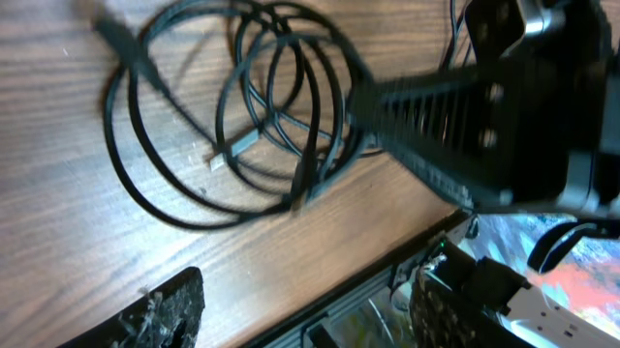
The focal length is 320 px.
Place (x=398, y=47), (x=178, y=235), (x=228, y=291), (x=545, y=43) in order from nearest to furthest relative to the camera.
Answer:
1. (x=545, y=43)
2. (x=178, y=235)
3. (x=398, y=47)
4. (x=228, y=291)

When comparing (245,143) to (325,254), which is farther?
(325,254)

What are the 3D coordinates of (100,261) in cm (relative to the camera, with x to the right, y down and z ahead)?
(-15.1, 6.2, 22.3)

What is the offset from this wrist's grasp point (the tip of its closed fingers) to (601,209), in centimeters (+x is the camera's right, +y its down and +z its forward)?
(10.1, -2.2, 1.2)

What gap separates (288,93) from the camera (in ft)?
0.810

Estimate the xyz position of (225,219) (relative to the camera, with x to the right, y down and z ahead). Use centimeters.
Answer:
(-7.4, 3.9, 27.3)

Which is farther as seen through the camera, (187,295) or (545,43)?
(545,43)

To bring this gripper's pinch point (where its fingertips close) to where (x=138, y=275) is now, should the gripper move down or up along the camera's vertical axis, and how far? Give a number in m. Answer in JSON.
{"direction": "down", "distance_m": 0.046}

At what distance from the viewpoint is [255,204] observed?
0.285 metres

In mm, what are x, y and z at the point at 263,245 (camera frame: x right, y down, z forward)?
(-49, 71, 318)

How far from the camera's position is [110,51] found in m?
0.167

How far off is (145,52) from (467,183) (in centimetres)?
18.1

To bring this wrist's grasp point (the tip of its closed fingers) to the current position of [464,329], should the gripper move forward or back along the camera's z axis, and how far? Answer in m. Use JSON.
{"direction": "back", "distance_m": 0.031}

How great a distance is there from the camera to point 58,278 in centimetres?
21.2

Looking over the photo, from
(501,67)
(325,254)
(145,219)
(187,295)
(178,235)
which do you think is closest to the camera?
(187,295)

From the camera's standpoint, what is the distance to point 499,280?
434 mm

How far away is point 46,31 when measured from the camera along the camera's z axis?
0.149 metres

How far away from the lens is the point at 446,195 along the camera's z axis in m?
0.155

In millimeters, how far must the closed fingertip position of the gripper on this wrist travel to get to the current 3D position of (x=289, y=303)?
335

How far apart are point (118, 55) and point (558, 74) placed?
0.715 ft

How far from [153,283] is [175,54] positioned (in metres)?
0.186

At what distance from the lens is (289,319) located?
421 mm

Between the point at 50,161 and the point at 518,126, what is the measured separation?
238mm

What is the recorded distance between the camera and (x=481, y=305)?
421 mm

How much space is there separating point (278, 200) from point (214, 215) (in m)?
0.063

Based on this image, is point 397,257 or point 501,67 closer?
point 501,67

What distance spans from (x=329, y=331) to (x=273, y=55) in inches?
14.92
